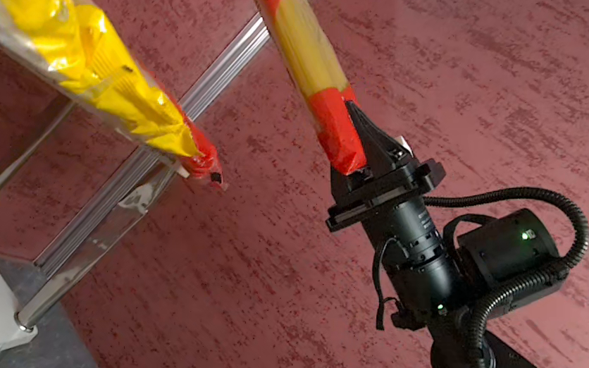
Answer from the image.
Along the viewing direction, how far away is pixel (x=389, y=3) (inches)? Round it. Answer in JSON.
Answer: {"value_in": 35}
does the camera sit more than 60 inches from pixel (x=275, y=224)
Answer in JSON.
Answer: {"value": false}
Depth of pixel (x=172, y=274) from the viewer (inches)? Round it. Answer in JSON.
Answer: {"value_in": 33}
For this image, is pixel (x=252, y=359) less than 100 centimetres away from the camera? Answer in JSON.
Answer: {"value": true}
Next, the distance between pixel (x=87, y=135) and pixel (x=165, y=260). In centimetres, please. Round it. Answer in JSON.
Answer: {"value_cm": 25}
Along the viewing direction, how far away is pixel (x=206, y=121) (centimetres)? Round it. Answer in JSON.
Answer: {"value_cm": 90}
